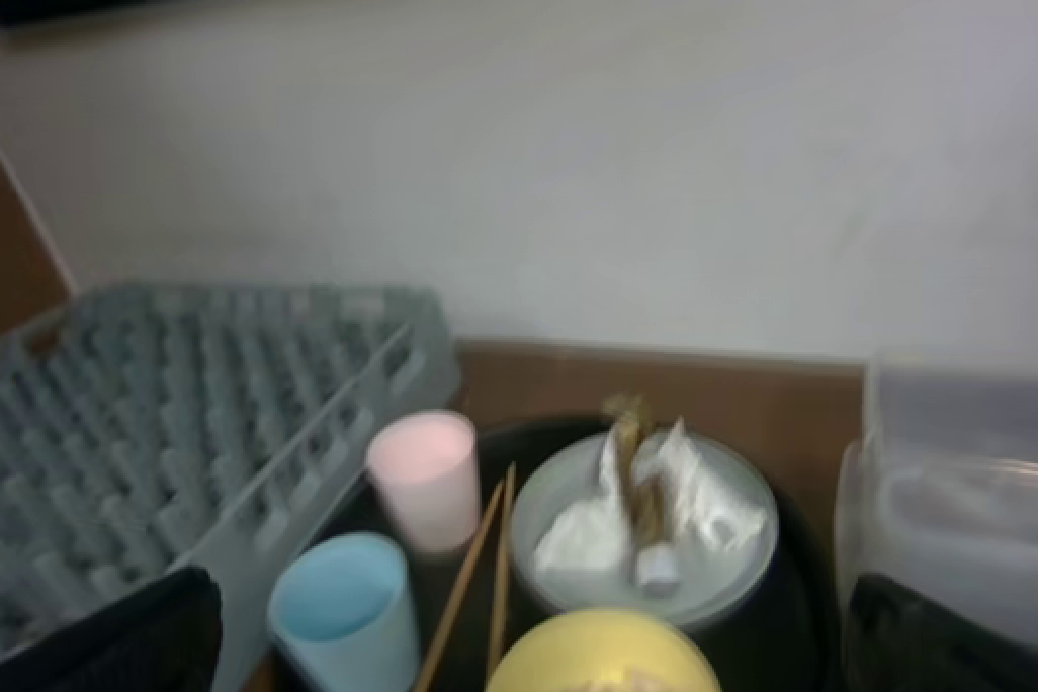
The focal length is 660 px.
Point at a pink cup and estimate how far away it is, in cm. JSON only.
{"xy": [423, 446], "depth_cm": 49.7}
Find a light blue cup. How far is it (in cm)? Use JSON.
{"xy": [342, 654], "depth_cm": 34.5}
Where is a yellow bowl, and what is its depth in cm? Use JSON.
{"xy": [595, 644], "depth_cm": 37.8}
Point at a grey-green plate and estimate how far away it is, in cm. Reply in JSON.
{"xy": [721, 575], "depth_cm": 43.8}
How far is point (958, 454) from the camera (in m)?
0.489
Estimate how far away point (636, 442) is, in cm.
49.6
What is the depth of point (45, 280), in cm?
96.2
